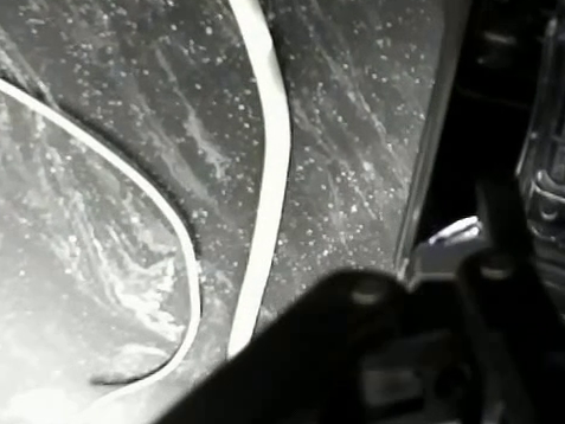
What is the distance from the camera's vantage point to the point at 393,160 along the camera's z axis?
0.332 meters

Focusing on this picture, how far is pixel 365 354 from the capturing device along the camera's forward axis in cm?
11.1

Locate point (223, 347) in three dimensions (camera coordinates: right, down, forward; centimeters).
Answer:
(-2.7, 6.4, 43.2)

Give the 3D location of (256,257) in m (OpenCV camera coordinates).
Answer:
(-0.010, 0.019, 0.384)

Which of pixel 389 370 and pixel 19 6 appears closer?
pixel 389 370

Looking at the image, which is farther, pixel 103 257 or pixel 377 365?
pixel 103 257

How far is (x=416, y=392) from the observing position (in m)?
0.120

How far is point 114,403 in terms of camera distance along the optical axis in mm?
482

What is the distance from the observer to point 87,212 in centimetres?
38.7

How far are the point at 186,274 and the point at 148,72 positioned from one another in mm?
107

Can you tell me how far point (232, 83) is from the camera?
32.4 cm

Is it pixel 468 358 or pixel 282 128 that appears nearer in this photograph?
pixel 468 358

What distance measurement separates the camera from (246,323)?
1.359 feet

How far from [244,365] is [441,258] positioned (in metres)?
0.102

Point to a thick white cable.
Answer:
[270,110]

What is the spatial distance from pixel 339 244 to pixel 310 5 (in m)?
0.113

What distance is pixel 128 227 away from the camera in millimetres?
389
